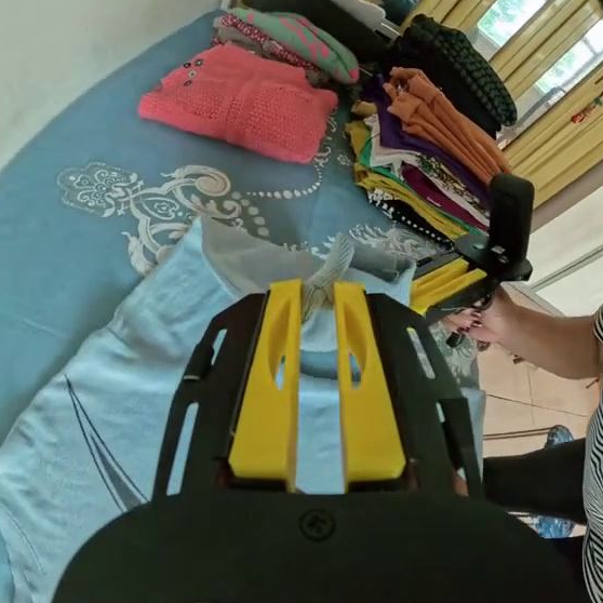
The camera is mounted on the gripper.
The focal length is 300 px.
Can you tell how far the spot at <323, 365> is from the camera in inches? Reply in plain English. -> Seen from the camera, the spot at <323, 365> lies at a depth of 20.7in.
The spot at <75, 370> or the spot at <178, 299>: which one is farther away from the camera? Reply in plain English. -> Between the spot at <75, 370> and the spot at <178, 299>, the one lying at greater depth is the spot at <178, 299>.
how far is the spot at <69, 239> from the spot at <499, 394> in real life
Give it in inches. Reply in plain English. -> The distance separating the spot at <499, 394> and the spot at <69, 239> is roughly 92.5in.
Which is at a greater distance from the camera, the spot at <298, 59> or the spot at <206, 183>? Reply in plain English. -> Between the spot at <298, 59> and the spot at <206, 183>, the more distant from the lens is the spot at <298, 59>.
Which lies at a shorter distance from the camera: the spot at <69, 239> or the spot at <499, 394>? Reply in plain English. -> Weighing the spot at <69, 239> against the spot at <499, 394> for camera distance, the nearer is the spot at <69, 239>.
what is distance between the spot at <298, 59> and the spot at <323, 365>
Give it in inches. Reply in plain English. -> The straight-line distance between the spot at <298, 59> and the spot at <323, 365> is 35.0in.
